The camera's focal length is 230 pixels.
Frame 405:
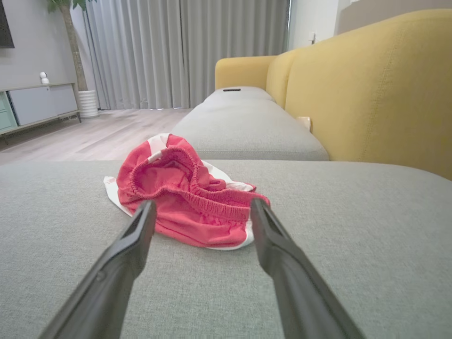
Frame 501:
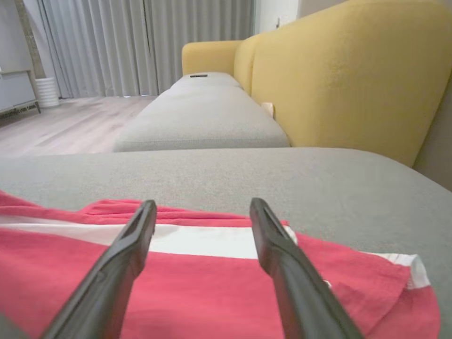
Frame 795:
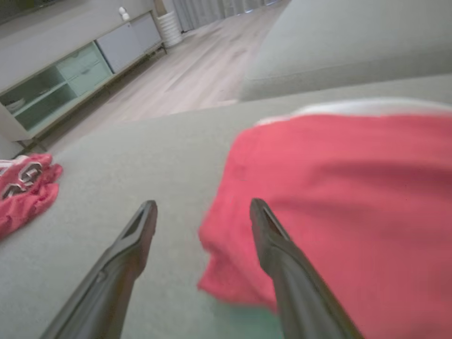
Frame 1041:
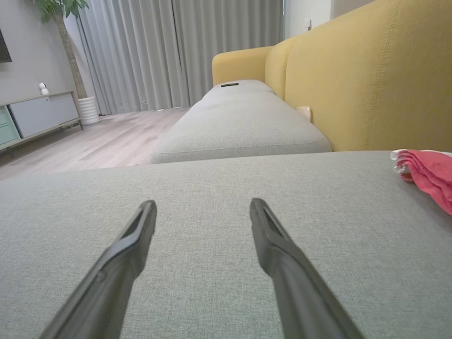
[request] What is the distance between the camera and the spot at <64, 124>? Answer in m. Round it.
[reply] 2.6m
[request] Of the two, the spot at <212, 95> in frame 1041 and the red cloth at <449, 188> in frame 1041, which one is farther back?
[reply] The spot at <212, 95> in frame 1041
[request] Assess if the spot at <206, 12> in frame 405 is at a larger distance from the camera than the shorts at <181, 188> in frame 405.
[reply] Yes
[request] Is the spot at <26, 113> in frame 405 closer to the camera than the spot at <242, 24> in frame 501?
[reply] Yes
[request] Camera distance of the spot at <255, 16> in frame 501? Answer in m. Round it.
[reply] 3.2m
